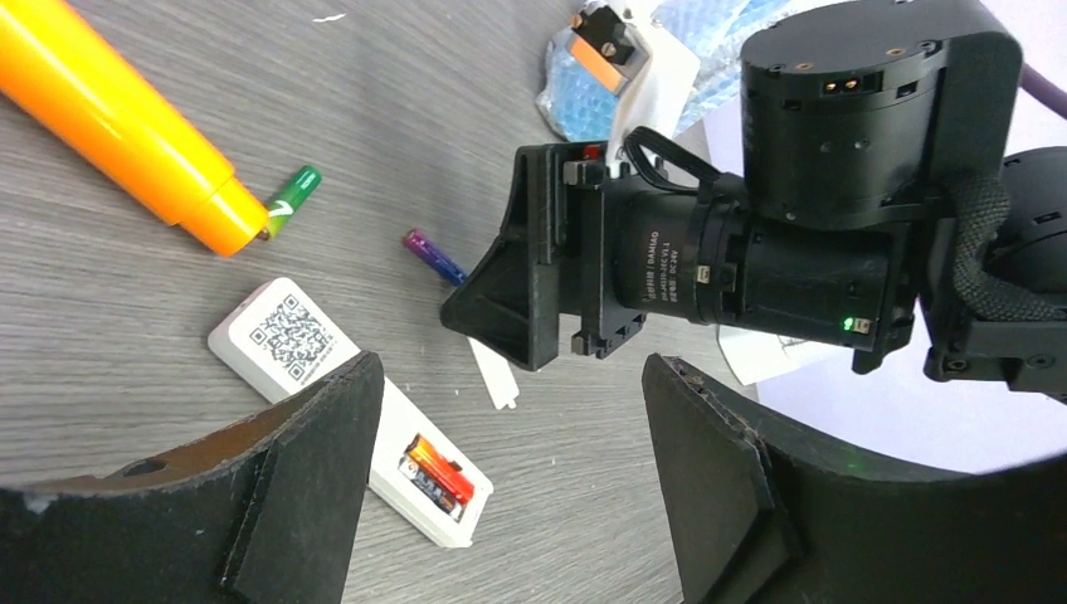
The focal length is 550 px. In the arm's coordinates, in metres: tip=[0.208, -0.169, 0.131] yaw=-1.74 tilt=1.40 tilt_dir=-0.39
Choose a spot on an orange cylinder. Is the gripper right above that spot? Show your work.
Orange cylinder: pixel (68, 78)
Spot straight below the gripper: (282, 426)
Error right in the image ≈ -0.103 m
Error up in the image ≈ 0.086 m
Image right, in the arm's axes = (cos(yaw), sin(yaw)) = (cos(-1.74), sin(-1.74)) = (-0.168, -0.986)
Image up, in the arm's axes = (-sin(yaw), cos(yaw)) = (0.986, -0.168)
Move = error right · image right + error up · image up = -0.103 · (-0.168, -0.986) + 0.086 · (0.986, -0.168) = (0.102, 0.087) m
Target = tip + move = (0.208, -0.169) + (0.102, 0.087) = (0.310, -0.082) m
Length of the move = √(0.102² + 0.087²) = 0.134 m
Lined up (within 0.02 m)? 0.134 ≥ 0.02, so no
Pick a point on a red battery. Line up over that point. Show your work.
Red battery: pixel (420, 452)
Spot straight below the gripper: (282, 426)
Error right in the image ≈ 0.058 m
Error up in the image ≈ -0.004 m
Image right, in the arm's axes = (cos(yaw), sin(yaw)) = (cos(-1.74), sin(-1.74)) = (-0.168, -0.986)
Image up, in the arm's axes = (-sin(yaw), cos(yaw)) = (0.986, -0.168)
Move = error right · image right + error up · image up = 0.058 · (-0.168, -0.986) + (-0.004) · (0.986, -0.168) = (-0.014, -0.057) m
Target = tip + move = (0.208, -0.169) + (-0.014, -0.057) = (0.194, -0.226) m
Length of the move = √((-0.014)² + (-0.057)²) = 0.059 m
Lined up to begin with (within 0.02 m)? 0.059 ≥ 0.02, so no
